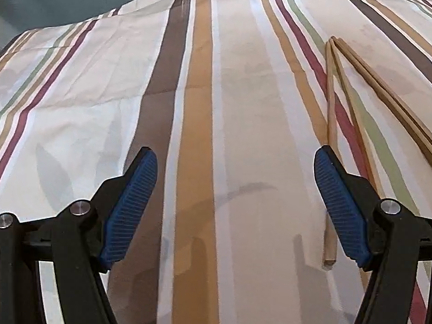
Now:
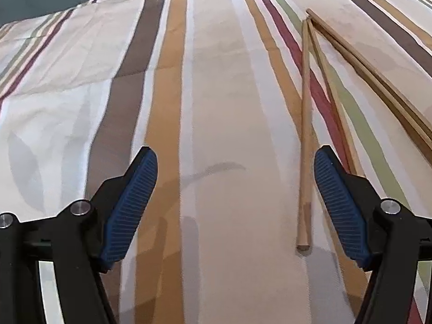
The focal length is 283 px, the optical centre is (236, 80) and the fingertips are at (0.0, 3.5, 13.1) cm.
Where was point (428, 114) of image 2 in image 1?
out of view
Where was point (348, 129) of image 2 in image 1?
[371, 152]
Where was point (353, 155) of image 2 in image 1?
[375, 178]
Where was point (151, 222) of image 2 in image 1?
[185, 241]
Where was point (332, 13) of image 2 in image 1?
[354, 34]
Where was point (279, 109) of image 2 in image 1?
[306, 133]
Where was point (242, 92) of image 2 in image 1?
[271, 115]
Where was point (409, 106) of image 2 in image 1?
[424, 129]
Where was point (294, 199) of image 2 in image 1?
[321, 218]
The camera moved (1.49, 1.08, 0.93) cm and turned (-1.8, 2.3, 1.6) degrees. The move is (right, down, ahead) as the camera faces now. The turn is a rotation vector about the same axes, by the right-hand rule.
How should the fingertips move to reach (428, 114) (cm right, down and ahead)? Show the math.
In image 1: out of view, so can't triangulate
Depth: about 18.8 cm
Right of the camera: about 15.4 cm
Down from the camera: about 2.7 cm
Offset = (right, down, depth) - fingertips = (15.4, 2.7, 18.8) - (0.0, 3.5, 13.1) = (15.4, -0.8, 5.7) cm
Is that point where the fingertips would close? no
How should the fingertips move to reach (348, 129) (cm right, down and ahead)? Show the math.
In image 1: (371, 152)
Lens distortion: too large to triangulate
Depth: about 18.0 cm
Right of the camera: about 7.6 cm
Down from the camera: about 3.3 cm
Offset = (right, down, depth) - fingertips = (7.6, 3.3, 18.0) - (0.0, 3.5, 13.1) = (7.6, -0.2, 4.9) cm
Is that point where the fingertips would close? no
